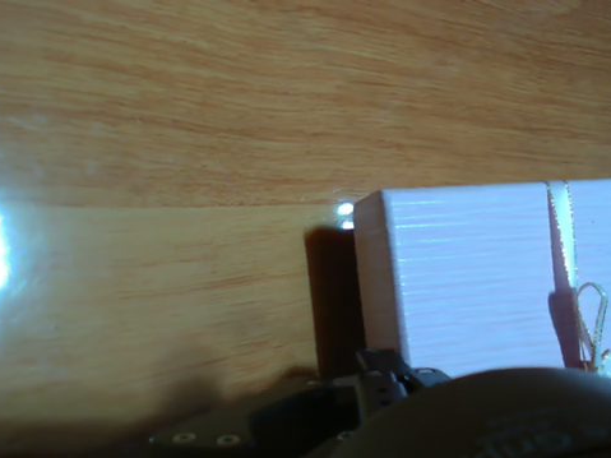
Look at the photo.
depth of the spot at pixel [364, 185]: 29 centimetres.
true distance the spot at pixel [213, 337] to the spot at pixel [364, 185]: 11 centimetres.
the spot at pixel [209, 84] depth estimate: 26 centimetres.
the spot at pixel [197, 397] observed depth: 23 centimetres.
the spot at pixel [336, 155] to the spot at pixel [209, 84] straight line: 7 centimetres.
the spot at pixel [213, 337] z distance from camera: 24 centimetres.
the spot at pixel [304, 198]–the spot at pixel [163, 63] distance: 9 centimetres.
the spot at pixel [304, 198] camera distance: 27 centimetres.
